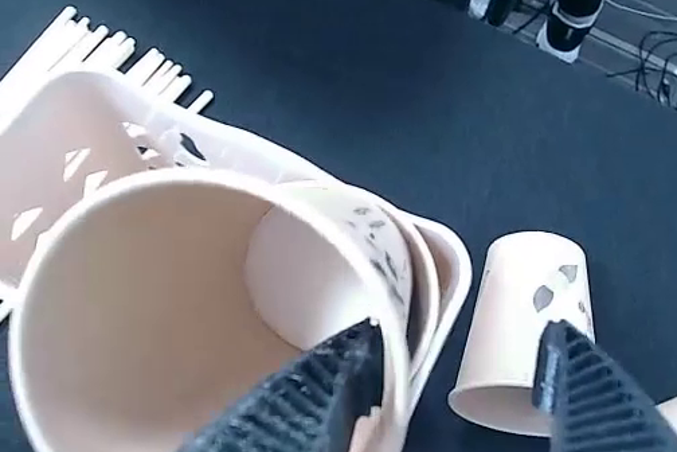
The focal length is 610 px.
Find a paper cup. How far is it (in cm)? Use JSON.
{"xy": [535, 271], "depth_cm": 29.2}
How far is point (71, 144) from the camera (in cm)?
21.8
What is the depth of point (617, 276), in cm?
35.1
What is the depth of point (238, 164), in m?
0.215
